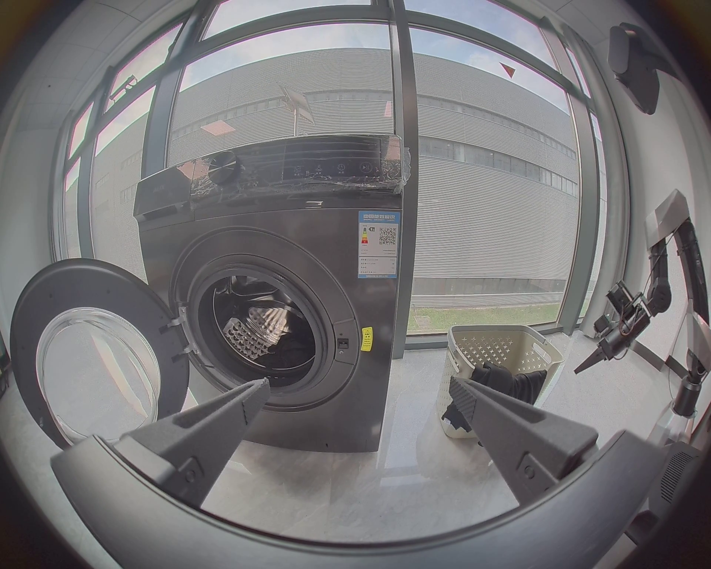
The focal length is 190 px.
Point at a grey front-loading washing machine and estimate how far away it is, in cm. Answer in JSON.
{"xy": [270, 243], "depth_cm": 31.0}
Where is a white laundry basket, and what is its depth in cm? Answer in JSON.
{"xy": [517, 348], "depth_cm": 62.1}
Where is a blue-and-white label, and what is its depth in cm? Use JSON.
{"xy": [379, 228], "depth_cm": 30.0}
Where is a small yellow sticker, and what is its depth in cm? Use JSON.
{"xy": [366, 344], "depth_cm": 36.5}
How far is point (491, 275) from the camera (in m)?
1.006
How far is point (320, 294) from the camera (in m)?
0.342
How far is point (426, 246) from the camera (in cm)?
95.8
